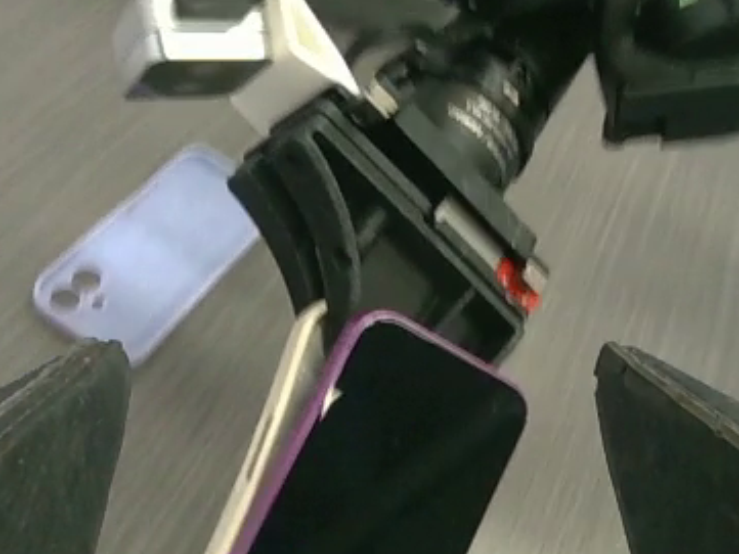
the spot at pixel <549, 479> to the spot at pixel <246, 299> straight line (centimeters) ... 20.7
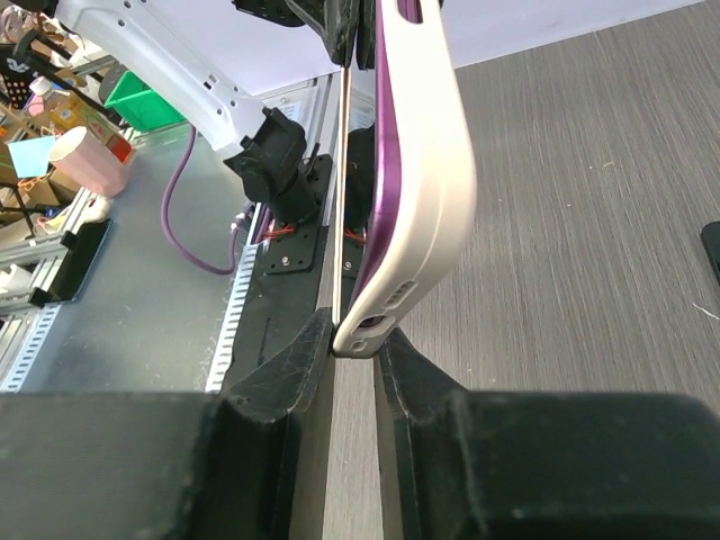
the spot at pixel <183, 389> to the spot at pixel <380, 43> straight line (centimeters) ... 52.5
